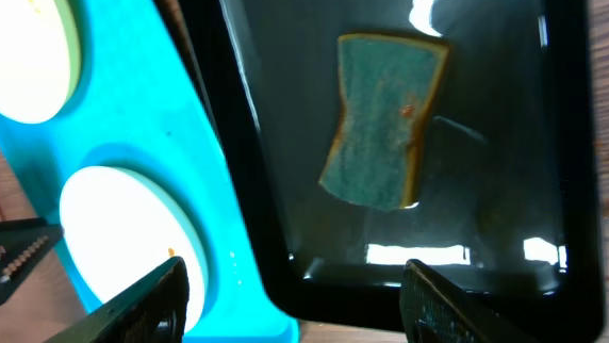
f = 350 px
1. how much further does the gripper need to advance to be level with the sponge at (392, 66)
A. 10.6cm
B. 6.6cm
A
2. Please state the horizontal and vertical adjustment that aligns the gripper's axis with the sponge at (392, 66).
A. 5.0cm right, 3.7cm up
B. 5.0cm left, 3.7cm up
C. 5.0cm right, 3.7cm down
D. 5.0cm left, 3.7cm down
A
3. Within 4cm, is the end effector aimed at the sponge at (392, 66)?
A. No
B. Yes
A
